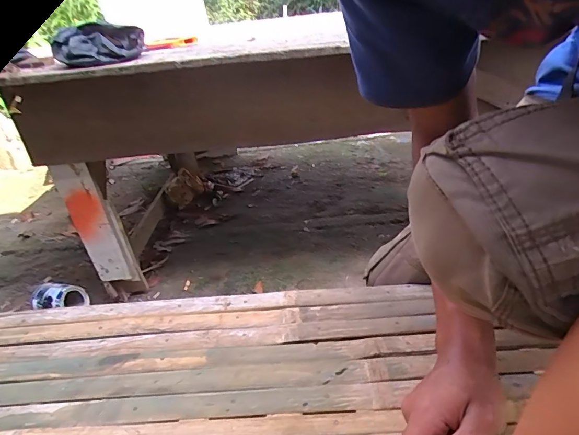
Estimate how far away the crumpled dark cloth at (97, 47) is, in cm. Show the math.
Edges: (51, 50), (144, 37)
True span ≈ 21.5 cm
Span in the image = √((144 − 51)² + (50 − 37)²) = 94 px
Focal length ≈ 370 px
Distance from the camera = focal length × true span ÷ span in the image = 370 × 21.5 ÷ 94 = 84.6 cm
